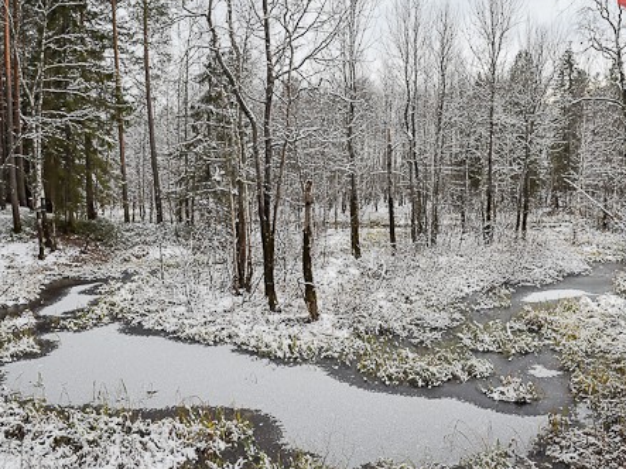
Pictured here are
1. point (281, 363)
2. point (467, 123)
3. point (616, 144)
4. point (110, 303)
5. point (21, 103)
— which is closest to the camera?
point (281, 363)

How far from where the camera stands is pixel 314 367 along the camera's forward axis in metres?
10.5

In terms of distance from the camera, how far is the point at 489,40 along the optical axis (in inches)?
978

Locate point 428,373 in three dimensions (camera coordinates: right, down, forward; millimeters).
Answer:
(2406, 2875, 9816)

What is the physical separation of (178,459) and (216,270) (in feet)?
37.5

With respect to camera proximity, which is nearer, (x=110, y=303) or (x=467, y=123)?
(x=110, y=303)

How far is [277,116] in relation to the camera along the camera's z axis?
19879 millimetres

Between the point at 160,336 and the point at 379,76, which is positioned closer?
the point at 160,336

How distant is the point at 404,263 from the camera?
1802 cm

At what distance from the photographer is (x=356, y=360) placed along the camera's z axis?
10796 mm

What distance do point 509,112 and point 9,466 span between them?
32.6 m

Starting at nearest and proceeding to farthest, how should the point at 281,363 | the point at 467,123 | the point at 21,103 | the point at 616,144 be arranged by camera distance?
1. the point at 281,363
2. the point at 21,103
3. the point at 616,144
4. the point at 467,123

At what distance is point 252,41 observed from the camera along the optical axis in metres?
15.1

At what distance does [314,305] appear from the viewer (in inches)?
503

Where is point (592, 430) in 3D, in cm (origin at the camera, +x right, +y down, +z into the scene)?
(435, 304, 729)

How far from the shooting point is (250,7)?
43.4ft

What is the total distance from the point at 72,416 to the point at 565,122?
37.8m

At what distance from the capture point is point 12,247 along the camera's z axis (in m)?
19.7

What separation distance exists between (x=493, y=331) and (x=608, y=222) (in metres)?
27.3

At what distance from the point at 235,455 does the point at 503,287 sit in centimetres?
1315

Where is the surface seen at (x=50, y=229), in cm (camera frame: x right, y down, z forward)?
(-1161, -24, 2157)

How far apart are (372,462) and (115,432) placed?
12.9ft

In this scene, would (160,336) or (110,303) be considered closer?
(160,336)
